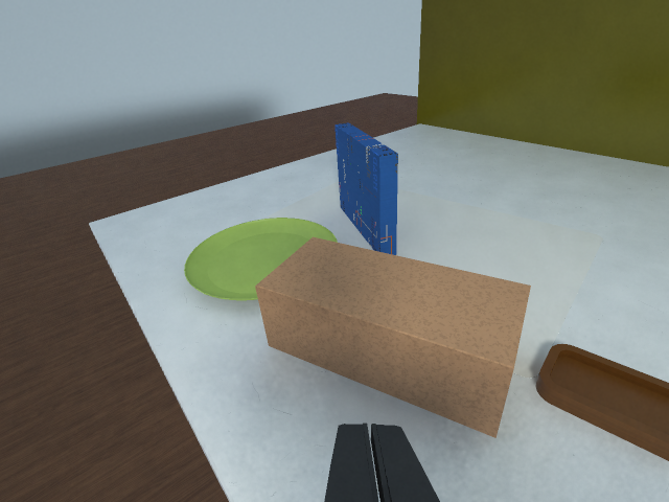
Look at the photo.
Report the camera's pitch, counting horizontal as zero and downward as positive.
31 degrees
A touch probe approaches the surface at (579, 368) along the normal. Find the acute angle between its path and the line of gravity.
1 degree
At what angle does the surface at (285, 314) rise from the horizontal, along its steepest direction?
90 degrees
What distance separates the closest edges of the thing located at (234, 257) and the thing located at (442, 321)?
0.6 centimetres
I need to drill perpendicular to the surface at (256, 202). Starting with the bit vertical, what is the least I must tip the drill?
0 degrees
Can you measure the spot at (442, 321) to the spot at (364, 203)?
25.0 centimetres
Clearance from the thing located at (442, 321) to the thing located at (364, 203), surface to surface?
9.0 centimetres
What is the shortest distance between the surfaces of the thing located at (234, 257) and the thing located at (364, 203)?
4.2 centimetres
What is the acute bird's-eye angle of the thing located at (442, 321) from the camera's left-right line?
30 degrees
